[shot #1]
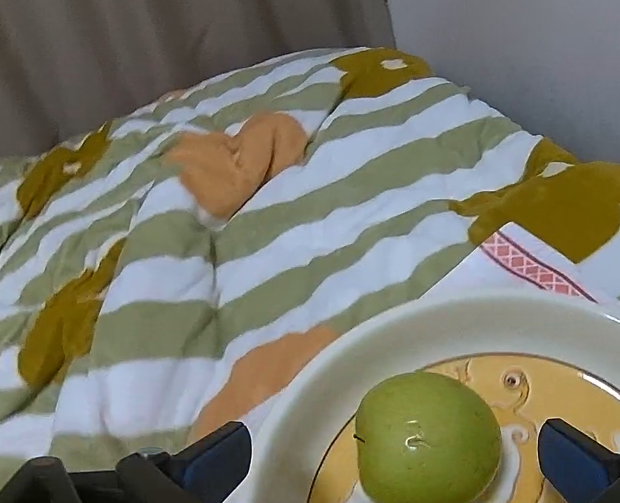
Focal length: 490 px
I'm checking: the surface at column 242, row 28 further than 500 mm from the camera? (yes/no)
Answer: Yes
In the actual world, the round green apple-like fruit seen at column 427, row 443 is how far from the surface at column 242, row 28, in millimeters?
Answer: 1223 mm
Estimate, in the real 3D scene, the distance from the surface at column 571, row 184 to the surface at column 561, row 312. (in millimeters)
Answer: 287 mm
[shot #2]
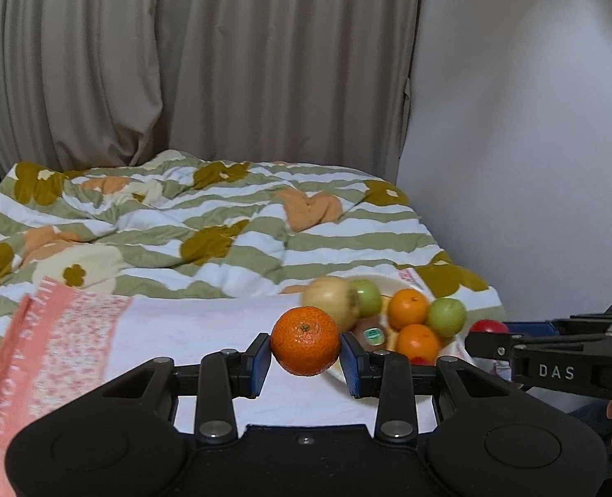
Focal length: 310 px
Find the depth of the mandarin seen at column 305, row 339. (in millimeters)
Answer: 134 mm
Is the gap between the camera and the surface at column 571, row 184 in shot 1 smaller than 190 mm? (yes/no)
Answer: No
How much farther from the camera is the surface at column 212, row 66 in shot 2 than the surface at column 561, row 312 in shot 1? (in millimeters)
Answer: 920 mm
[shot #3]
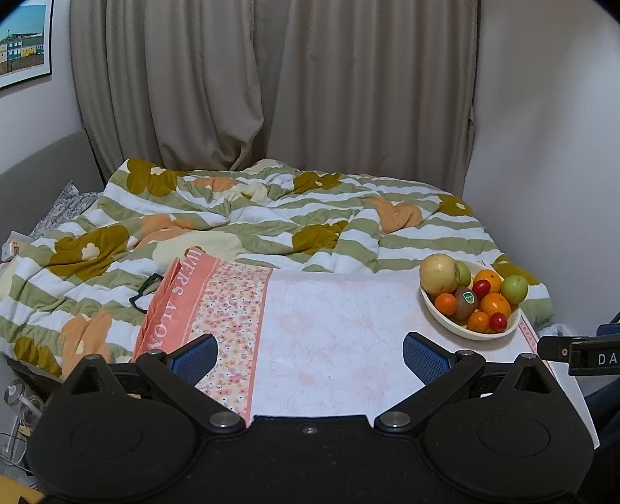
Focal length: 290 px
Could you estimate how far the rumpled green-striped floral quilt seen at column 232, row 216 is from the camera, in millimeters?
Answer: 1023 mm
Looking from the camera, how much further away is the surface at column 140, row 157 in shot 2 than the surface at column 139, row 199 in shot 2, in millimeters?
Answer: 251 mm
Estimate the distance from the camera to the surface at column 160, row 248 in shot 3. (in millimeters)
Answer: 811 mm
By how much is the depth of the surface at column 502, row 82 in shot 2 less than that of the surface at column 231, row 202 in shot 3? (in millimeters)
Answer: 331 mm
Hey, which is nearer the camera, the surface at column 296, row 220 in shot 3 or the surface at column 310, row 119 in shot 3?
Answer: The surface at column 296, row 220 in shot 3
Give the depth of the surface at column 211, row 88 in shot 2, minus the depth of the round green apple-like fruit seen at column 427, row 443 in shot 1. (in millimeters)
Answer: 1039 mm
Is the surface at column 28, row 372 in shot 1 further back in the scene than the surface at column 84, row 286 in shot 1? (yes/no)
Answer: No
